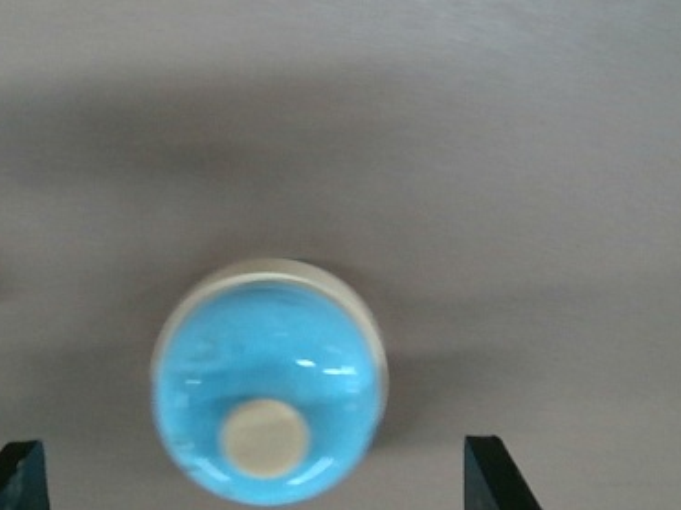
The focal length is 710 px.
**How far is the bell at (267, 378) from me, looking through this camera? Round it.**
Looks like 0.18 meters.

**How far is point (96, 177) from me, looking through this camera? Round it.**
Looks like 0.19 meters.

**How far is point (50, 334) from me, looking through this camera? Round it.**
Looks like 0.21 meters.

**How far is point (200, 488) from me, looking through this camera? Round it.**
Looks like 0.22 meters.

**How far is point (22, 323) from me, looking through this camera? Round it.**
Looks like 0.21 meters.

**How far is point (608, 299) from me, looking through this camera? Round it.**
Looks like 0.21 meters.

